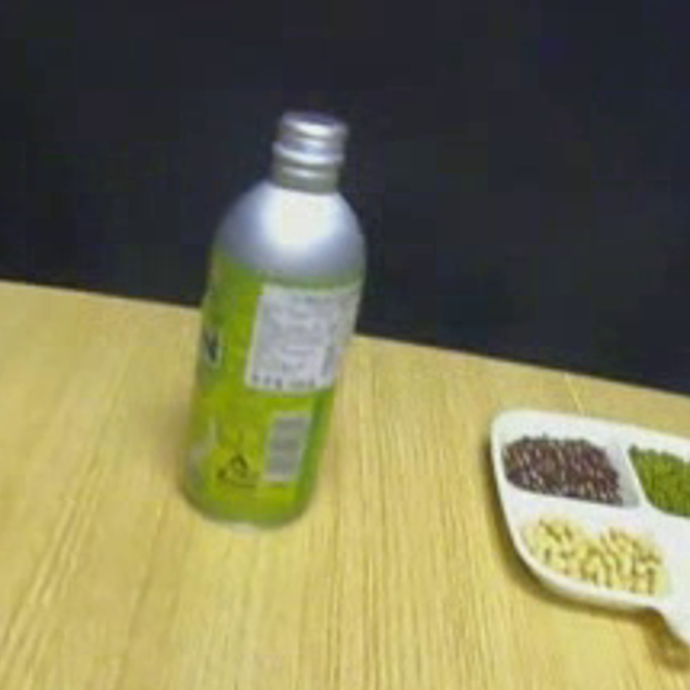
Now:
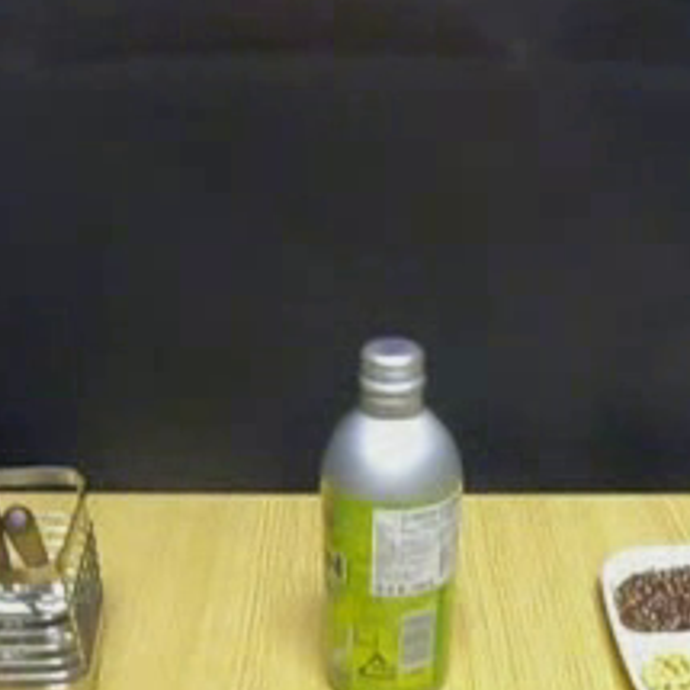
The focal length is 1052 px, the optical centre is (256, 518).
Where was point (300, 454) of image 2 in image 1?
[186, 285]
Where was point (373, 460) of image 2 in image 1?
[274, 232]
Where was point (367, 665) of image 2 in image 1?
[227, 469]
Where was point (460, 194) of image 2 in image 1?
[411, 37]
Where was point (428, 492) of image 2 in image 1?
[328, 275]
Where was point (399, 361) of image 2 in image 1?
[320, 132]
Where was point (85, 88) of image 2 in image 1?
out of view
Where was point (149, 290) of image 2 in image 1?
[64, 92]
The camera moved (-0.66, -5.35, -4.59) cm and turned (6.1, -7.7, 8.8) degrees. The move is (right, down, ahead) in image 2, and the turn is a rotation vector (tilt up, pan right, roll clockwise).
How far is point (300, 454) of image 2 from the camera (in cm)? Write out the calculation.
Match in image 1: (186, 285)
Lens distortion: too large to triangulate
Estimated depth ≈ 79.7 cm
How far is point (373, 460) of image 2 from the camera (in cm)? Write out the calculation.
Match in image 1: (274, 232)
Lens distortion: too large to triangulate
Estimated depth ≈ 44.4 cm
